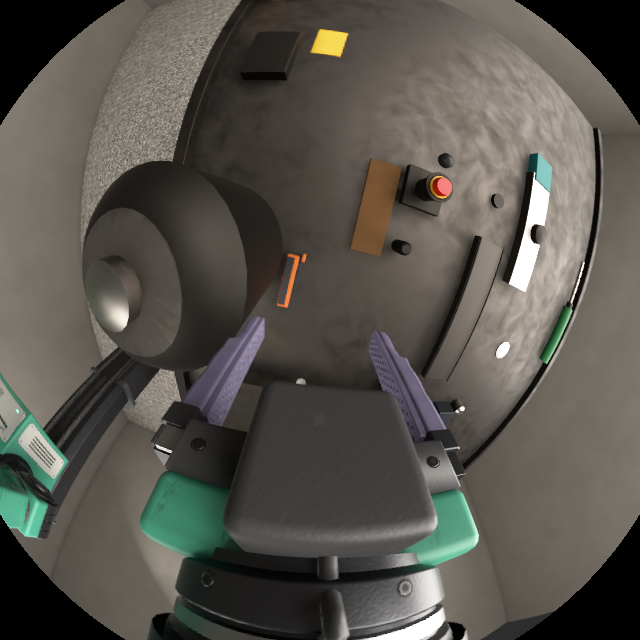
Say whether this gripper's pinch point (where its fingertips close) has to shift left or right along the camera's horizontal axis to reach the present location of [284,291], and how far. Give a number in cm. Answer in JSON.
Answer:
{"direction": "left", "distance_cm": 6.6}

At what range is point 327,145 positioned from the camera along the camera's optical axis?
1.046ft

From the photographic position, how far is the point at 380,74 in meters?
0.24

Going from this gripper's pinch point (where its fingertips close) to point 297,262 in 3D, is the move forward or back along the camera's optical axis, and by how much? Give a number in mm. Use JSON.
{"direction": "forward", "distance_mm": 231}

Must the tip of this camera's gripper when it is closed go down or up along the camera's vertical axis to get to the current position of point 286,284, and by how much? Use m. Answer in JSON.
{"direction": "up", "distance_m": 0.077}

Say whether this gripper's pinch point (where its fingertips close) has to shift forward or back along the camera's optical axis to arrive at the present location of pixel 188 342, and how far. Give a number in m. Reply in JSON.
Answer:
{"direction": "forward", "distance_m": 0.030}

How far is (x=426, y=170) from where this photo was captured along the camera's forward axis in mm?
316

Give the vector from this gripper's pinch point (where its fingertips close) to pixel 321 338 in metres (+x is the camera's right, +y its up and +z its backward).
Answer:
(0.005, -0.029, -0.316)

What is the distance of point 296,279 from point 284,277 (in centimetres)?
2.5

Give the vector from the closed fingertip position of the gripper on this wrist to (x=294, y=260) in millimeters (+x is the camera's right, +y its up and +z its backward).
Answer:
(-45, 118, -228)

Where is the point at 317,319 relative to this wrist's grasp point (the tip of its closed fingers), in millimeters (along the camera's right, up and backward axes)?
(-4, 12, -296)

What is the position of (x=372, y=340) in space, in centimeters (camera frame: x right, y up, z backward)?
(3.9, -1.5, -16.3)

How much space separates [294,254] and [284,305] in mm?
101

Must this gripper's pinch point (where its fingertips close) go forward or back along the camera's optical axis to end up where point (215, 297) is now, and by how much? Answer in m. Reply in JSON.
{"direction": "forward", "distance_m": 0.019}

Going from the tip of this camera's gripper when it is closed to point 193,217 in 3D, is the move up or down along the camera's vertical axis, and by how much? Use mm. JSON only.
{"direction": "up", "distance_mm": 97}

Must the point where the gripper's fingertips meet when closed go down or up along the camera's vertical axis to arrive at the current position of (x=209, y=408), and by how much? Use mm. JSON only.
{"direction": "down", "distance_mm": 23}

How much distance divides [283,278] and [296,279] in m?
0.03

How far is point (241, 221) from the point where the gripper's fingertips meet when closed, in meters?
0.13

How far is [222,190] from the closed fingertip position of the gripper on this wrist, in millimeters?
166

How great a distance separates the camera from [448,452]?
6.5cm
